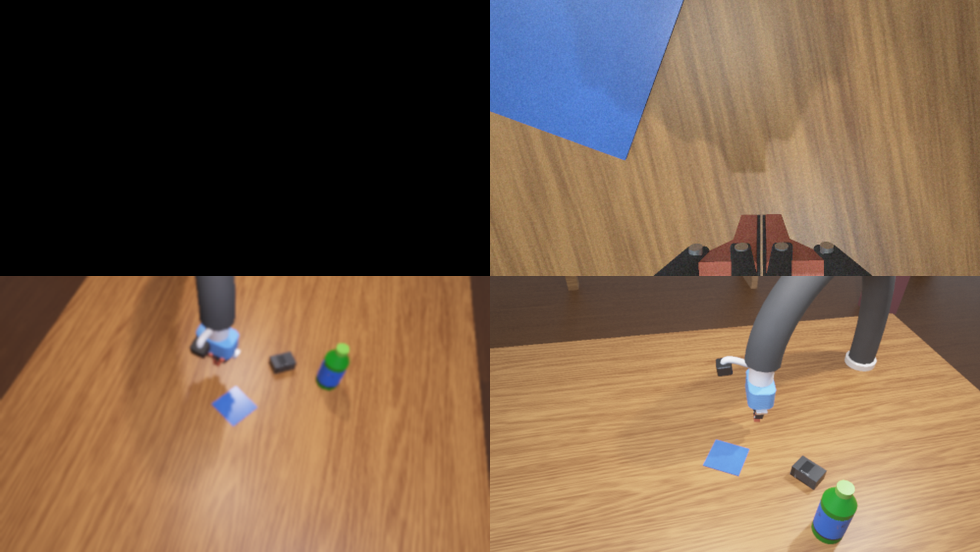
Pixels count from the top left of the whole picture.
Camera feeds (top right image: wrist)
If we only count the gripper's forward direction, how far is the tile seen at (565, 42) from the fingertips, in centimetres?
2.7 centimetres
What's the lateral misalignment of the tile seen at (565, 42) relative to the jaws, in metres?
0.087 metres to the left
